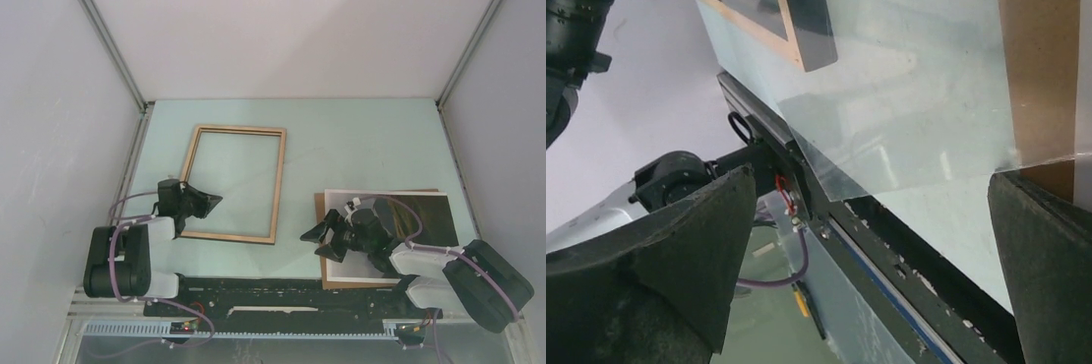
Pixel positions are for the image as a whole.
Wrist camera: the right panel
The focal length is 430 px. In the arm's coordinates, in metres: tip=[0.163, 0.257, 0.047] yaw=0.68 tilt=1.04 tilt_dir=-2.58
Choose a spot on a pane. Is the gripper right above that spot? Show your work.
Pane: at (899, 108)
Going straight down, the gripper lands at: (955, 136)
Gap right in the image ≈ -0.039 m
Gap up in the image ≈ -0.015 m (measured in the arm's xy plane; from this camera angle, the point appears above the landing spot)
Image right, in the arm's axes = (cos(yaw), sin(yaw)) = (cos(0.68), sin(0.68)) = (0.778, 0.629)
Image up, in the arm's axes = (-sin(yaw), cos(yaw)) = (-0.629, 0.778)
Move = gap right × image right + gap up × image up = -0.039 × (0.778, 0.629) + (-0.015) × (-0.629, 0.778) = (-0.021, -0.036) m
Goal = tip + move = (0.163, 0.257) + (-0.021, -0.036) = (0.142, 0.221) m
Distance to move = √((-0.021)² + (-0.036)²) = 0.042 m
Lined up (within 0.02 m)? 0.042 ≥ 0.02, so no
